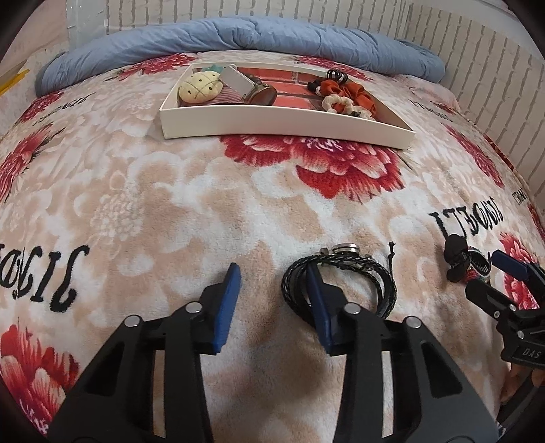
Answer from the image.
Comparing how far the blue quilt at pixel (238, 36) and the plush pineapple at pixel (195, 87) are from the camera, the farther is the blue quilt.
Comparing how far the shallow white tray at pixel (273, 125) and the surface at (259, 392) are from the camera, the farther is the shallow white tray at pixel (273, 125).
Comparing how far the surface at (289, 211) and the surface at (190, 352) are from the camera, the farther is the surface at (289, 211).
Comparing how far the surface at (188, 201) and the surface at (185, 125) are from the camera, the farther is the surface at (185, 125).
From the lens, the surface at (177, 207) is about 15cm away.
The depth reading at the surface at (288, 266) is 13cm.
